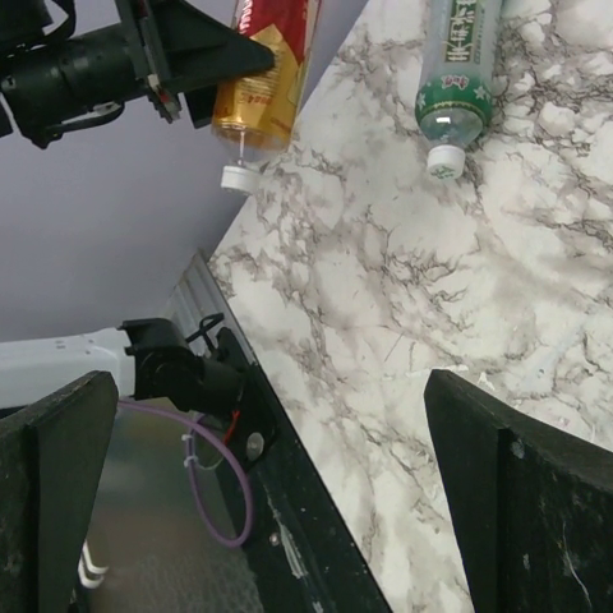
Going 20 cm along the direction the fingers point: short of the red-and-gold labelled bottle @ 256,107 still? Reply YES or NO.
YES.
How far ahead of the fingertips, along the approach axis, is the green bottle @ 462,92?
Estimated 34.5 cm.
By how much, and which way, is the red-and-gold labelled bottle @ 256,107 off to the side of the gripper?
Around 1.7 cm left.
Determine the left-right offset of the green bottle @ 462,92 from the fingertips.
15.1 cm right, approximately.
